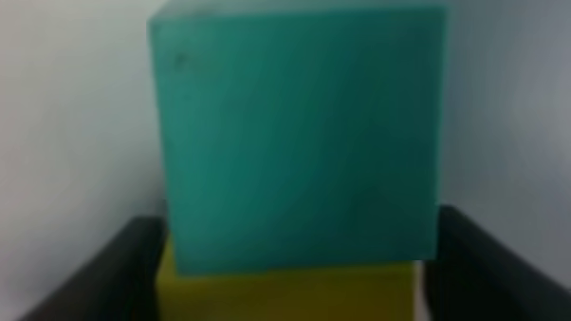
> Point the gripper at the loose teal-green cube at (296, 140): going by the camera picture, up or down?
up
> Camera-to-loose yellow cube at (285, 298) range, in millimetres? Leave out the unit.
98
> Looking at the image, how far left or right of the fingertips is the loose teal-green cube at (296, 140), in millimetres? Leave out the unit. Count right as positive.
+1
